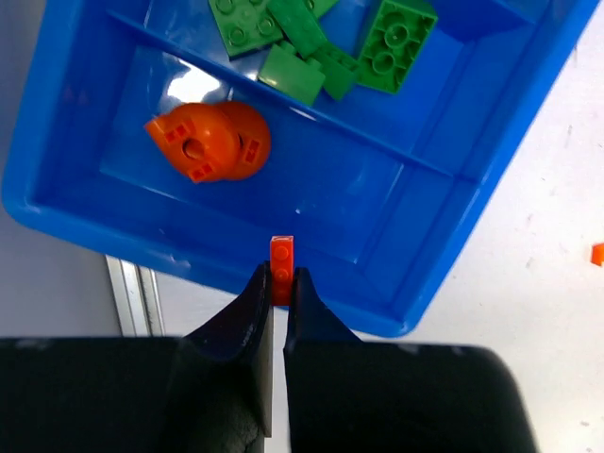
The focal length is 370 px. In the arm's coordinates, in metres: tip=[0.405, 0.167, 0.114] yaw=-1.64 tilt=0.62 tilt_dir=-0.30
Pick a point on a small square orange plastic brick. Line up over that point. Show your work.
Small square orange plastic brick: pixel (281, 244)
Where the gripper would land: (268, 213)
Error right in the picture ≈ -0.003 m
Error up in the picture ≈ 0.017 m, ignoring height (the point only appears below the landing spot because of the viewpoint)
Picture right, in the arm's axes = (cos(yaw), sin(yaw)) = (cos(-1.64), sin(-1.64)) = (-0.069, -0.998)
Picture up, in the arm's axes = (-sin(yaw), cos(yaw)) = (0.998, -0.069)
Move = error right · picture right + error up · picture up = -0.003 · (-0.069, -0.998) + 0.017 · (0.998, -0.069) = (0.017, 0.002) m
Target = tip + move = (0.405, 0.167) + (0.017, 0.002) = (0.422, 0.169) m
Length of the move = √(0.017² + 0.002²) = 0.017 m
Lined up already (within 0.02 m)? 0.017 < 0.02, so yes
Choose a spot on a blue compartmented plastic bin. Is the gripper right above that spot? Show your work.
Blue compartmented plastic bin: pixel (380, 179)
Where the gripper would land: (268, 213)
Error right in the picture ≈ 0.077 m
Error up in the picture ≈ 0.021 m
Picture right, in the arm's axes = (cos(yaw), sin(yaw)) = (cos(-1.64), sin(-1.64)) = (-0.069, -0.998)
Picture up, in the arm's axes = (-sin(yaw), cos(yaw)) = (0.998, -0.069)
Move = error right · picture right + error up · picture up = 0.077 · (-0.069, -0.998) + 0.021 · (0.998, -0.069) = (0.016, -0.078) m
Target = tip + move = (0.405, 0.167) + (0.016, -0.078) = (0.421, 0.089) m
Length of the move = √(0.016² + (-0.078)²) = 0.080 m
Lined up (within 0.02 m)? 0.080 ≥ 0.02, so no
